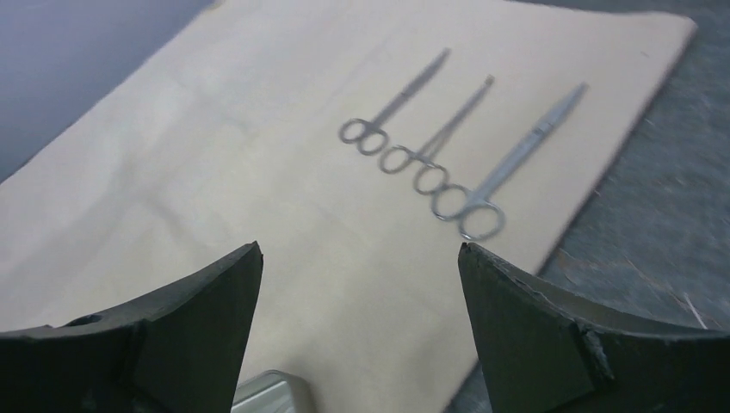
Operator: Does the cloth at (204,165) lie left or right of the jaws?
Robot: left
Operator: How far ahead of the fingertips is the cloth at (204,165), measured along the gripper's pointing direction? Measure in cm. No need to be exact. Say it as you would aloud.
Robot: twenty centimetres
